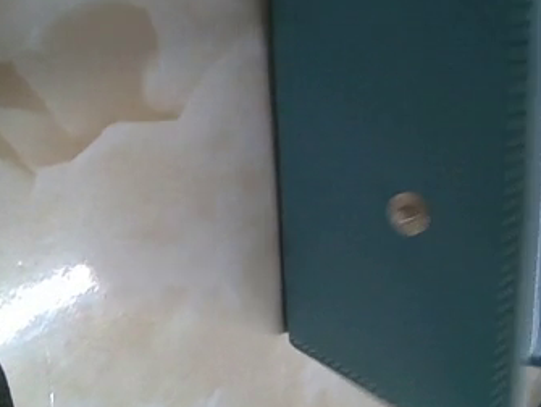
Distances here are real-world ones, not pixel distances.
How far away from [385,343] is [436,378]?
0.050 feet

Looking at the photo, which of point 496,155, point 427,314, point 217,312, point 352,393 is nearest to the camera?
point 496,155

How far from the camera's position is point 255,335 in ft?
0.567

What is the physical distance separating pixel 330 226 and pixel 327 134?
23 mm

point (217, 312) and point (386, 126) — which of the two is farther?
point (217, 312)

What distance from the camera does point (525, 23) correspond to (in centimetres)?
10.3

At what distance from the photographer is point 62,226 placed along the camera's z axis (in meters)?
0.120

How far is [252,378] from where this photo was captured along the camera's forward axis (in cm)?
17.5

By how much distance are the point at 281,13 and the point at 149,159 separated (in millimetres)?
47

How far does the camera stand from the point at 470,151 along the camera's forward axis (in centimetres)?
11.8

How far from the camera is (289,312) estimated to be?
0.179 metres

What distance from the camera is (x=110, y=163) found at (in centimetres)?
12.5

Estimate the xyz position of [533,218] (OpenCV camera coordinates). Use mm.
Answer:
(48, 3, 115)

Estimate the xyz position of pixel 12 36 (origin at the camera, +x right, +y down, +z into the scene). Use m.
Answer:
(-0.043, -0.028, 0.104)

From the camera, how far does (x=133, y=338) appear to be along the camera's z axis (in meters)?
0.139

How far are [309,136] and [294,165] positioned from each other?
0.034 feet

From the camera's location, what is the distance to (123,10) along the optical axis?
120mm

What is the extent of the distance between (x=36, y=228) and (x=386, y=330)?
0.081 m

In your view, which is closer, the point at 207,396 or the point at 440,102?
the point at 440,102

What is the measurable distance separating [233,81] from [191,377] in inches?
2.80

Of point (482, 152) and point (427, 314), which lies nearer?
point (482, 152)

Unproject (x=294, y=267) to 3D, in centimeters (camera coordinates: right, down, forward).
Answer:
(0.7, 1.7, 17.1)

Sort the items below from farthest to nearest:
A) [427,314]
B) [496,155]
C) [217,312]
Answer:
[217,312]
[427,314]
[496,155]
